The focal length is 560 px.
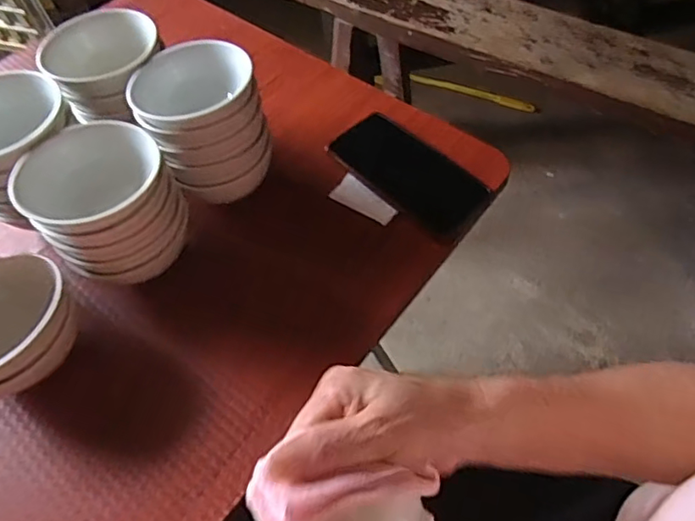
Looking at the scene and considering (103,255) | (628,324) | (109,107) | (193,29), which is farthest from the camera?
(628,324)

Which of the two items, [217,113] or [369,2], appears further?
[369,2]

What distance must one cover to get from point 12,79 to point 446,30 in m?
0.488

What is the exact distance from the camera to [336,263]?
0.489m

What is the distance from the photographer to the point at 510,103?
1.293 metres

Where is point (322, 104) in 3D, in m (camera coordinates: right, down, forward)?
(-0.025, -0.176, 0.612)

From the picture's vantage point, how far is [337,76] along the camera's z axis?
627mm

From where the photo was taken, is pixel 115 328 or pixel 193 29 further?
pixel 193 29

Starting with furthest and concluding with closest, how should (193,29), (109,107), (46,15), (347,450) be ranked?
1. (46,15)
2. (193,29)
3. (109,107)
4. (347,450)

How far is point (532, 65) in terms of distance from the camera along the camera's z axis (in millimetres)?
650

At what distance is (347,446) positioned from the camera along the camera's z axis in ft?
0.984

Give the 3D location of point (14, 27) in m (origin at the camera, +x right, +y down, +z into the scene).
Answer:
(-0.742, -0.535, 1.297)

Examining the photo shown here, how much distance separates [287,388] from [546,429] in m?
0.192

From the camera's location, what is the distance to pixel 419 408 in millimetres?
319

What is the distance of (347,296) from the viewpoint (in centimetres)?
46.9

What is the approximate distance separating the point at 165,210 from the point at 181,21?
394 millimetres

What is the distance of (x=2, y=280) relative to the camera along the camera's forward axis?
1.544 ft

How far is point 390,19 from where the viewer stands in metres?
0.734

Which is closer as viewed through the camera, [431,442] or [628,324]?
[431,442]

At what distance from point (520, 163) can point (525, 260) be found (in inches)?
11.76

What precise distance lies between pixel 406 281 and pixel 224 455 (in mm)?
186

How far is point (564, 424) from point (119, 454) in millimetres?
305

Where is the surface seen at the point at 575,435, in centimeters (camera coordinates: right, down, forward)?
(14.1, 10.4, 35.0)
